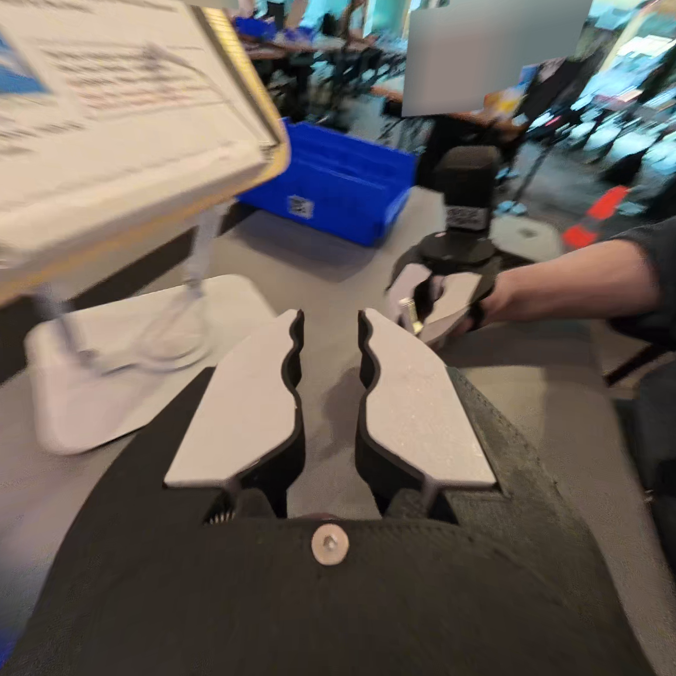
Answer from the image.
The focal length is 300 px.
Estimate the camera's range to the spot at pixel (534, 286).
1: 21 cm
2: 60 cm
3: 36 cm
3
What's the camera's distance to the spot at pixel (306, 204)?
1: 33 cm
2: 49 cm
2
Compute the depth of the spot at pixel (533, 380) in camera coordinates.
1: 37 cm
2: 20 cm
1
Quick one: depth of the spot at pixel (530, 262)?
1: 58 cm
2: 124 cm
1
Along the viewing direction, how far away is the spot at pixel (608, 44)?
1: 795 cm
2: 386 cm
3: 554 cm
2
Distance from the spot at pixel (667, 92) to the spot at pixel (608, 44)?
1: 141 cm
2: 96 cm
2
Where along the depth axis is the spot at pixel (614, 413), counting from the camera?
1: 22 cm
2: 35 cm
2
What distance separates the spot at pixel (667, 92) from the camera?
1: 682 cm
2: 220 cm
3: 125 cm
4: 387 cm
4
